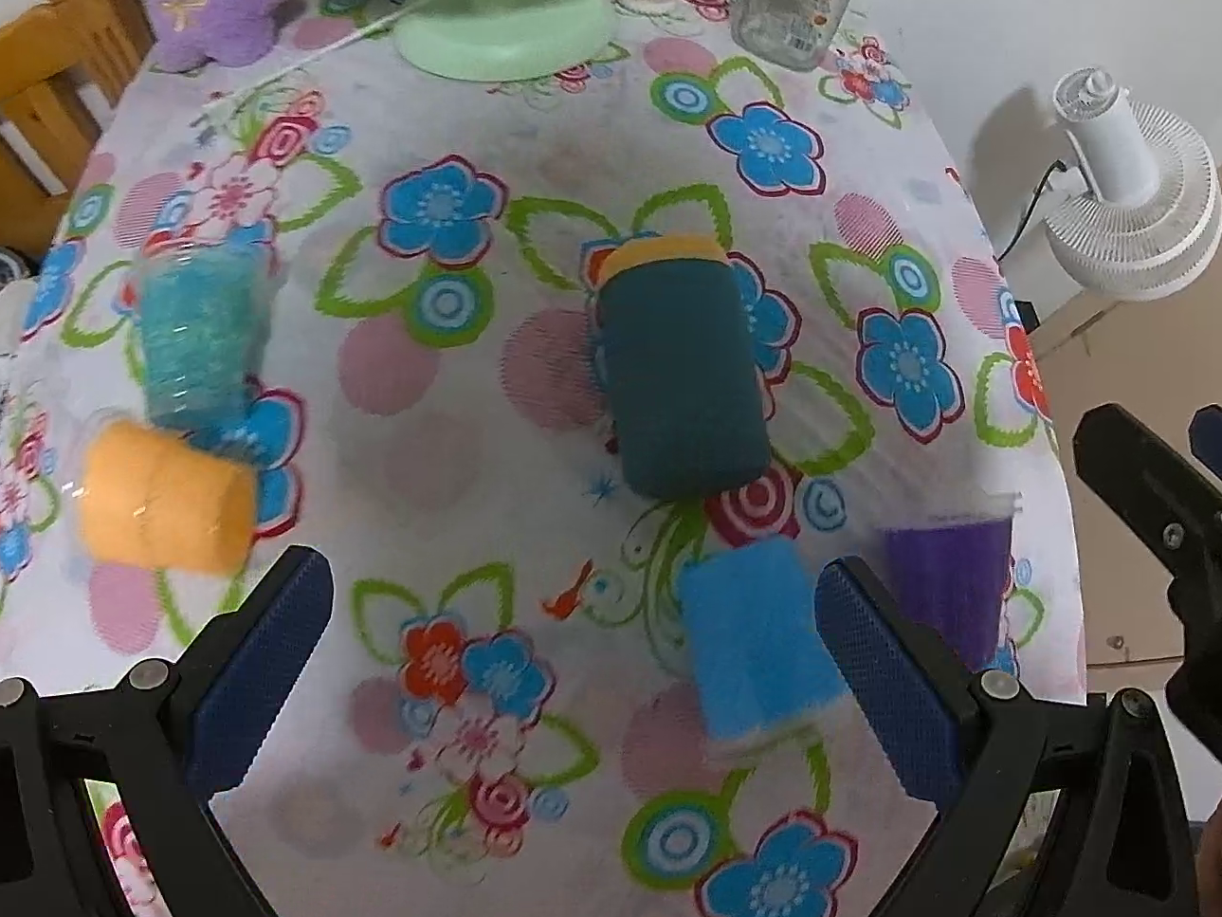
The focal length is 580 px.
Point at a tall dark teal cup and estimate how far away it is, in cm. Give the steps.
Pixel: (683, 375)
Endpoints: (655, 237), (703, 497)
Apparent size = √((703 − 655)² + (497 − 237)²) = 264 px
Actual size ≈ 11.8 cm
Depth = focal length × actual size ÷ apparent size = 580 × 11.8 ÷ 264 = 25.9 cm
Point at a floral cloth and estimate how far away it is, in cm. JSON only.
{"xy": [487, 765], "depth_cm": 21.7}
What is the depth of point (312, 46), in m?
0.385
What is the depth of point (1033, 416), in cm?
29.5
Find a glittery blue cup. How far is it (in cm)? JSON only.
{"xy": [203, 299], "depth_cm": 22.9}
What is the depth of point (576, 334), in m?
0.296
